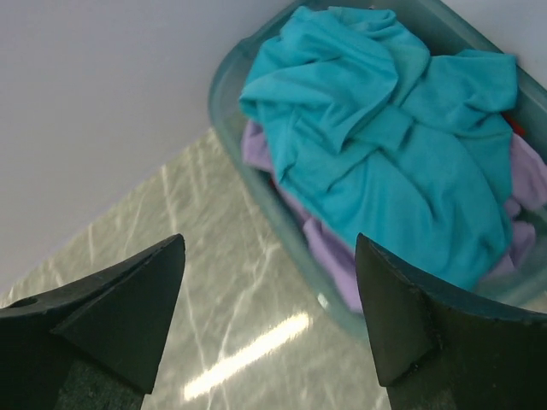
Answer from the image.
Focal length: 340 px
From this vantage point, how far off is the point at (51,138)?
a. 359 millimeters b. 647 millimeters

a

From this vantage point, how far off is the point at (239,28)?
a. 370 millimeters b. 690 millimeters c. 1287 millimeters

a

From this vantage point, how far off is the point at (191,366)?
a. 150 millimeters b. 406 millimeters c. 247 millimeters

b

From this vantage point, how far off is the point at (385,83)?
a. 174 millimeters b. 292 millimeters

b

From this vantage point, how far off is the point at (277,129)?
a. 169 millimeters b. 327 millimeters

b

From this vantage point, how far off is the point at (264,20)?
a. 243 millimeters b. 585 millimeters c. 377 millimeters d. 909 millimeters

c

